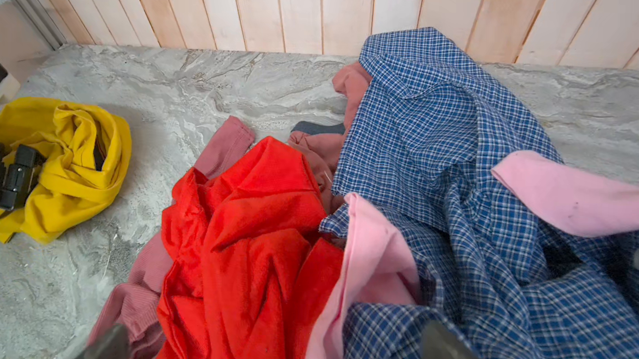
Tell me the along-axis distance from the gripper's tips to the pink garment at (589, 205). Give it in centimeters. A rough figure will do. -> approx. 10 cm
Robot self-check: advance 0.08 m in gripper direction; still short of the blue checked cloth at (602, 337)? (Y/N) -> N
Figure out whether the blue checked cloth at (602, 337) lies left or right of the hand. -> right
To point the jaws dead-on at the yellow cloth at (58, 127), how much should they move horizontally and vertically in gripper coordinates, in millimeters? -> 250 mm left, then 39 mm down
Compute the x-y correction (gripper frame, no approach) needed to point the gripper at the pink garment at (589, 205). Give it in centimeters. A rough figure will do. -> 20 cm right, then 2 cm down
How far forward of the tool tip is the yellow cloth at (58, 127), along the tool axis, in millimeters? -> approx. 284 mm
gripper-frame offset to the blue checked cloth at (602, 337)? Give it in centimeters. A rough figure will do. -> 18 cm right, then 6 cm down, then 5 cm forward
